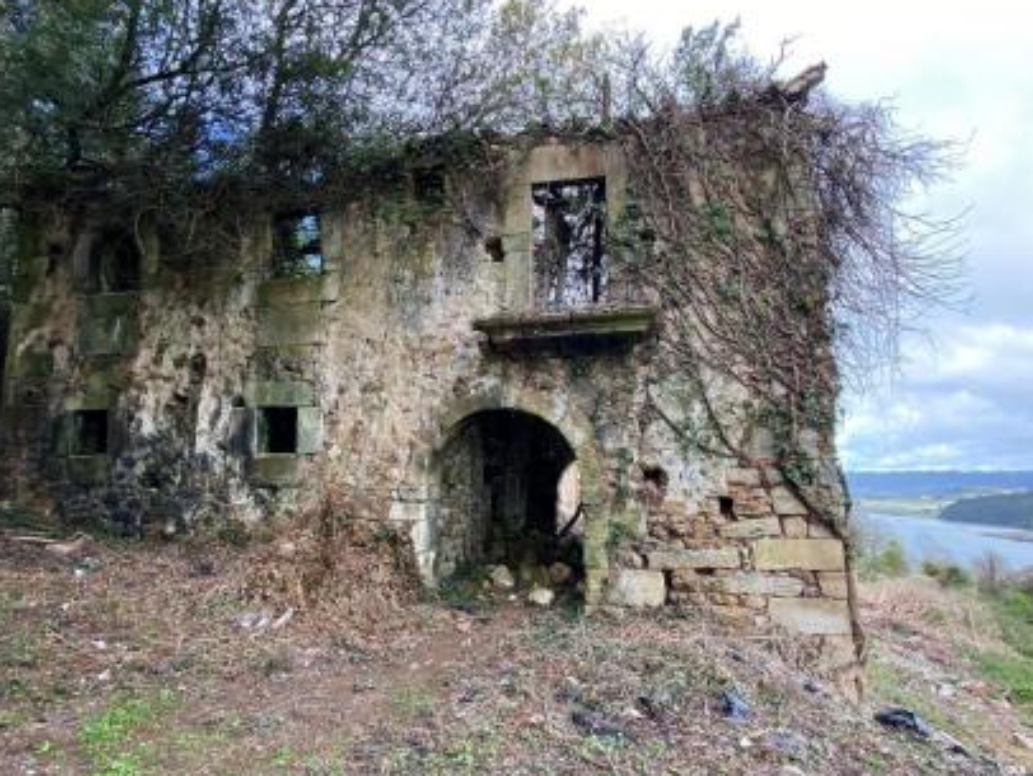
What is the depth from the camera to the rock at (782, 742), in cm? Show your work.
Opposite edges: (762, 735), (806, 753)
True span across the line of sight ≈ 29.4 cm
Apparent span = √((806 - 762)² + (753 - 735)²) = 48 px
Focal length ≈ 750 px
Distance from the camera = focal length · true span / apparent span = 750 · 29.4 / 48 = 459.4 cm
